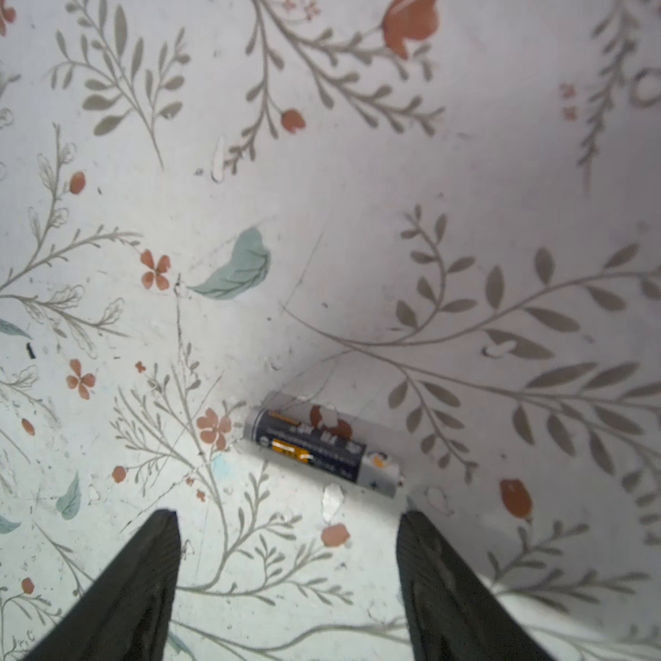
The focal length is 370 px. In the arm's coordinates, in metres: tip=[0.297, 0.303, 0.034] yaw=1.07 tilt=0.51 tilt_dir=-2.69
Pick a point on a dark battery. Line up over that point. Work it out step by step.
Dark battery: at (321, 449)
Going straight down, the gripper lands at: (307, 494)
Gap right in the picture ≈ 0.006 m
Gap up in the picture ≈ 0.019 m
Picture right, in the arm's axes = (cos(yaw), sin(yaw)) = (cos(1.07), sin(1.07)) = (0.480, 0.877)
Picture up, in the arm's axes = (-sin(yaw), cos(yaw)) = (-0.877, 0.480)
Move = gap right * picture right + gap up * picture up = 0.006 * (0.480, 0.877) + 0.019 * (-0.877, 0.480) = (-0.014, 0.014) m
New position = tip + move = (0.297, 0.303) + (-0.014, 0.014) = (0.283, 0.317) m
Distance to move = sqrt((-0.014)^2 + 0.014^2) = 0.01980 m
Lined up before the move (within 0.02 m)? 0.01980 < 0.02, so yes
